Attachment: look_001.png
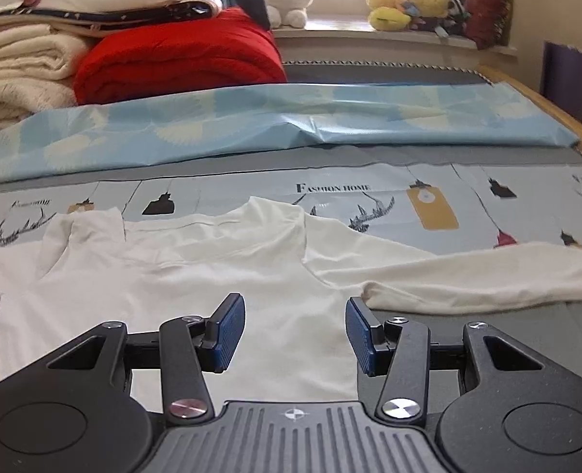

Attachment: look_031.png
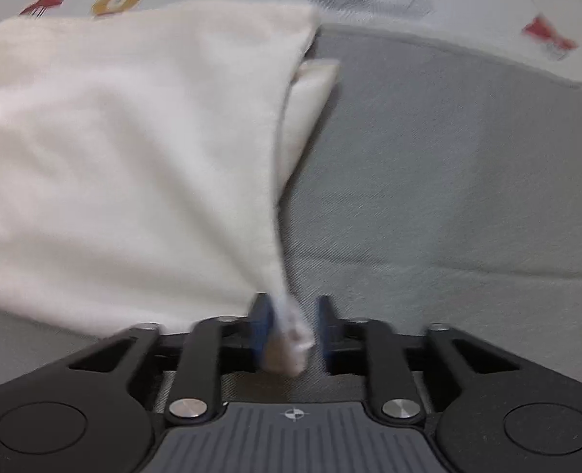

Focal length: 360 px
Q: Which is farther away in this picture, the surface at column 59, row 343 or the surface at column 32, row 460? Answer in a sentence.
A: I think the surface at column 59, row 343.
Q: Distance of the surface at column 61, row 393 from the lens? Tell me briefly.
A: Around 0.06 meters.
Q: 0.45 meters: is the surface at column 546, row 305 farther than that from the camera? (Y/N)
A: N
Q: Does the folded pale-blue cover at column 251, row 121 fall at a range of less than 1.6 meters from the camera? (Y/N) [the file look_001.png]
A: Y
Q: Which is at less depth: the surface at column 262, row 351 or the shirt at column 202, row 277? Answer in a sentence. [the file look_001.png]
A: I'd say the surface at column 262, row 351.
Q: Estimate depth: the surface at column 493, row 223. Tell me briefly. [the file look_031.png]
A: 0.22 meters.
